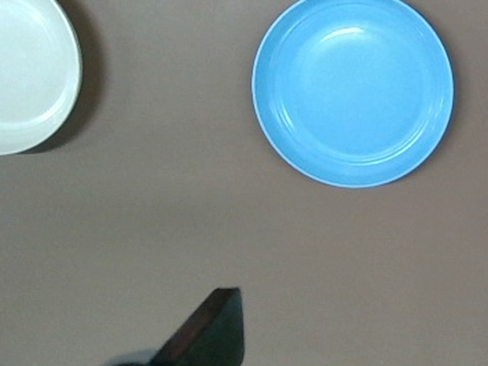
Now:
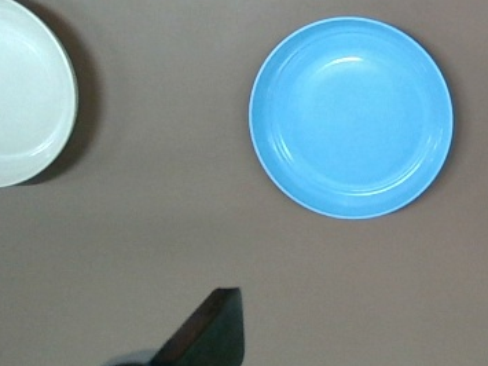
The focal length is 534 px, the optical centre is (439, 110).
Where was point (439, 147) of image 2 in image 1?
[439, 117]
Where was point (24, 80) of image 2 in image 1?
[27, 48]
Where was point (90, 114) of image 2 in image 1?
[94, 83]
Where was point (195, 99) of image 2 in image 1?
[198, 69]
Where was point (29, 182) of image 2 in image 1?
[34, 150]
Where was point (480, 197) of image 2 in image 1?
[479, 167]
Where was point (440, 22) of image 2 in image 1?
out of view
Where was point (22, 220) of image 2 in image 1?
[27, 188]
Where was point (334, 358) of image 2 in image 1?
[335, 325]
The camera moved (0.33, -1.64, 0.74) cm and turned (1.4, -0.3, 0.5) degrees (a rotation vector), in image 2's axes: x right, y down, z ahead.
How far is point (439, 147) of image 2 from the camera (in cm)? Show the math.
Same point in image 1: (439, 117)
Lens distortion: small
Without the rotation = (439, 117) rotated by (-1.4, 0.3, -0.5) degrees = (442, 130)
Parallax in y = 130 - 147 = -17 px
Pixels from centre = 130 - 110 = 20 px
Depth = (focal length * move down - pixels from centre * move ahead) / parallax = (534 * (-1.64) - 20 * 0.74) / (-17) = (-875.76 - 14.8) / (-17) = -890.56 / (-17) = 52.4 cm
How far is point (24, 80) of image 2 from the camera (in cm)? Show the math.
Same point in image 1: (27, 48)
Lens distortion: too large to triangulate
Estimated depth ~ 52.9 cm
